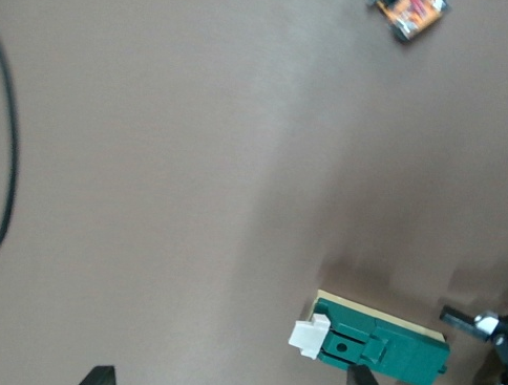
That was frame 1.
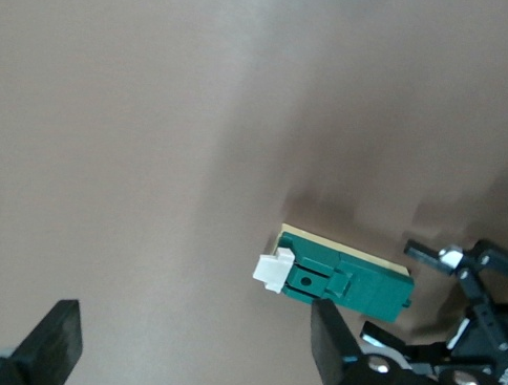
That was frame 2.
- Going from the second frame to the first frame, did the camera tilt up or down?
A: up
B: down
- A
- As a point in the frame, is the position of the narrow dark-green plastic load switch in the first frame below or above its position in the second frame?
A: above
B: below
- B
